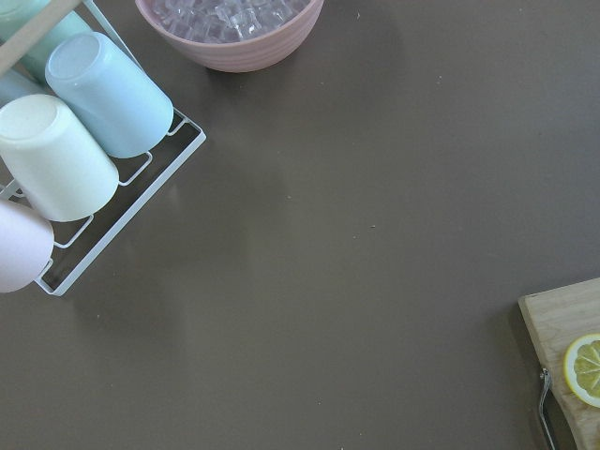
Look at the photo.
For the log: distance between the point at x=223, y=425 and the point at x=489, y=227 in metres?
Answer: 0.308m
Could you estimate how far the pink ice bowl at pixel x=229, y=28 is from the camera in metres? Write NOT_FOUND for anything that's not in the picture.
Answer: Depth: 0.432m.
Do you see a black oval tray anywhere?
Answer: No.
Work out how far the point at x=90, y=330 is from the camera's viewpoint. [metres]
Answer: Somewhere near 0.426m.
